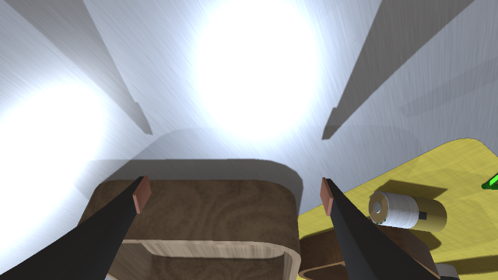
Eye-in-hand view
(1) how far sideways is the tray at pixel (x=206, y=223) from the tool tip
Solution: 2.1 centimetres to the left
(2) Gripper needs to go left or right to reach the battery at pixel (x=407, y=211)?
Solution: right
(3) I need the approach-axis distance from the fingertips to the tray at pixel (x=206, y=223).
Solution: approx. 0.7 centimetres
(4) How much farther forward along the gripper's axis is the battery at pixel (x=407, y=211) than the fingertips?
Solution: approx. 2.2 centimetres
